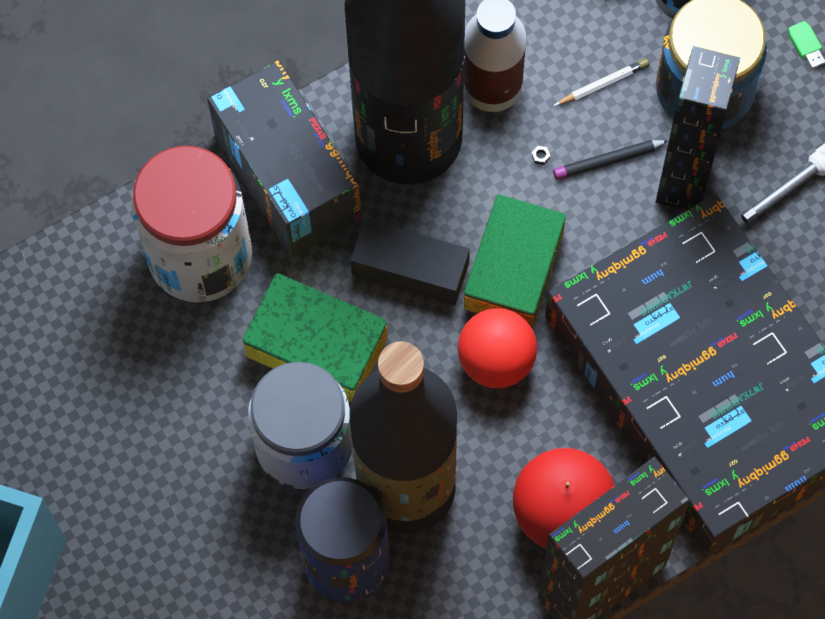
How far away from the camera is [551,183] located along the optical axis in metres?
1.98

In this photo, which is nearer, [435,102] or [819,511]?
[435,102]

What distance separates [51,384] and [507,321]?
1.195 feet

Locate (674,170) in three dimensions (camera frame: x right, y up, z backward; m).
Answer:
(0.204, 0.108, -1.902)

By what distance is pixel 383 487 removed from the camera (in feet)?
5.79

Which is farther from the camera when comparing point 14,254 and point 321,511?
point 14,254

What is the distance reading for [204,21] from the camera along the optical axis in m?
2.76

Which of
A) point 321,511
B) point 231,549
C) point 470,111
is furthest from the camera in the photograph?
point 470,111

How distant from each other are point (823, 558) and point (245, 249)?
0.90 metres

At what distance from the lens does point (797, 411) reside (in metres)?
1.85

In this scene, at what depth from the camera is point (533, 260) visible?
75.40 inches

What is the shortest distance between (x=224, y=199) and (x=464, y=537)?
1.044 feet

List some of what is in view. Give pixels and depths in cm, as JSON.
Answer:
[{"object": "bottle", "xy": [494, 57], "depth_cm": 191.0}, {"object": "nut", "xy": [542, 150], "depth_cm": 198.4}]

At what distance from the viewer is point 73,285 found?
1.95 meters

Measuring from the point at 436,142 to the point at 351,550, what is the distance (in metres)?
0.35

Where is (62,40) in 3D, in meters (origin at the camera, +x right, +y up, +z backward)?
(-0.395, 0.303, -2.755)

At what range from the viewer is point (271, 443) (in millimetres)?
1805

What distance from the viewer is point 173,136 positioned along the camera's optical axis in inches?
106.83
